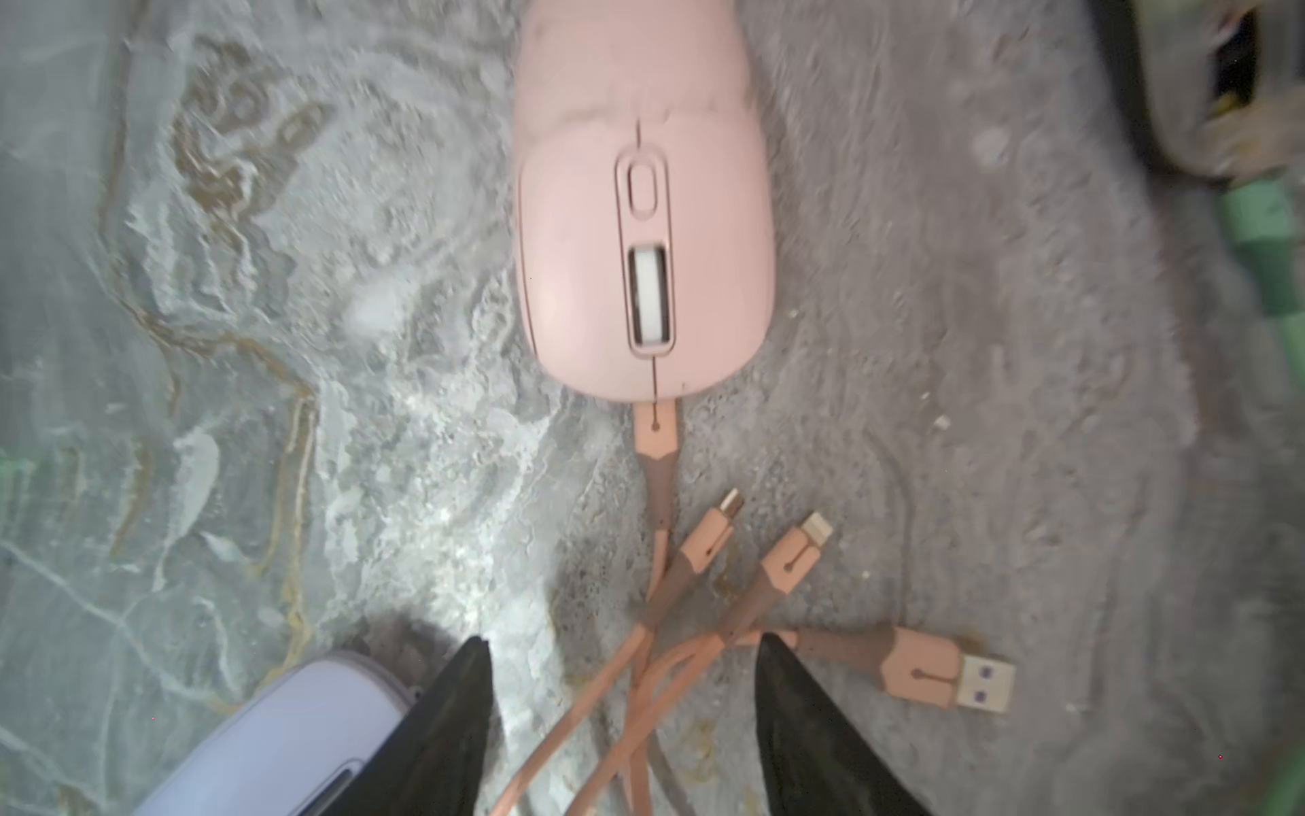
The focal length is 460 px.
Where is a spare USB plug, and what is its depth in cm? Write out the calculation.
Pixel: (980, 681)
Edge pixels: (958, 679), (1011, 689)
Size in the image = sqrt((1011 - 958)^2 + (689 - 679)^2) = 54 px
Physical size: about 1.3 cm
Distance from the camera = focal length * physical size / size in the image = 460 * 1.3 / 54 = 11.1 cm
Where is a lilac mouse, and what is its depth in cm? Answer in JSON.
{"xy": [283, 736], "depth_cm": 9.7}
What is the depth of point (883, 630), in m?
0.113
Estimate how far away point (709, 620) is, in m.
0.117
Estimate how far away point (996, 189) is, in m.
0.119
